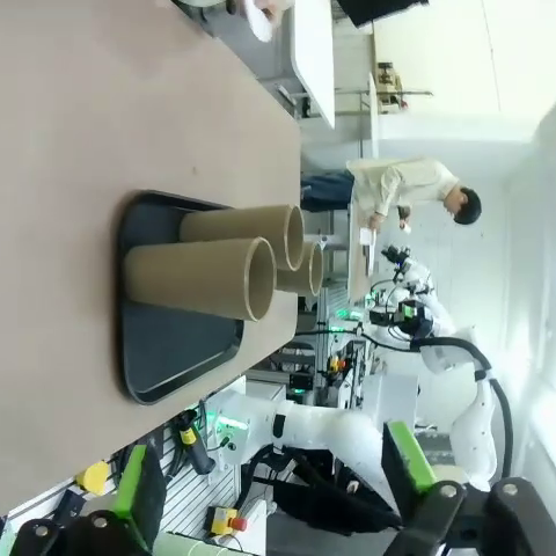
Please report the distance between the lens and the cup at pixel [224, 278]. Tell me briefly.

Maybe 15.7 inches.

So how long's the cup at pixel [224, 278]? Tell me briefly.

Looks like 6.7 inches.

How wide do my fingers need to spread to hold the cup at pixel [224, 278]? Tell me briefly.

Somewhere near 2.8 inches.

